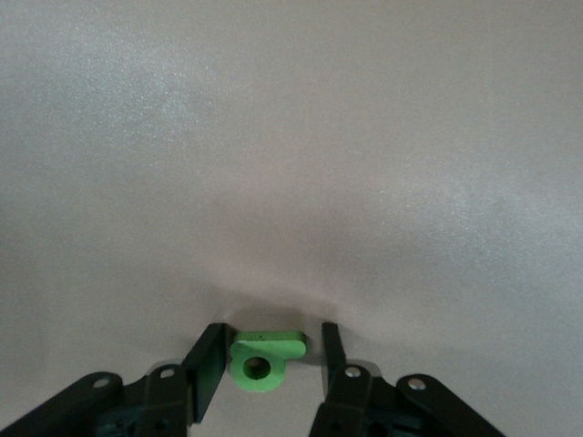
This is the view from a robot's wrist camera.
Question: Checking: how far is the green letter seen at x=265, y=360 from my camera right now?
Answer: It's 154mm away.

Question: What's the distance to point x=512, y=69 from the camera position?
Answer: It's about 139mm away.

Question: Which of point x=430, y=24 and point x=494, y=378 is at the greater distance from the camera?
Answer: Point x=494, y=378 is further away.

Question: Point x=15, y=64 is how far from the camera?
Answer: It's roughly 138mm from the lens.

Question: Compute the depth of point x=529, y=227 in camera coordinates.
Answer: Roughly 148mm.

Question: For this image, determine the depth of point x=310, y=376.
Answer: About 157mm.

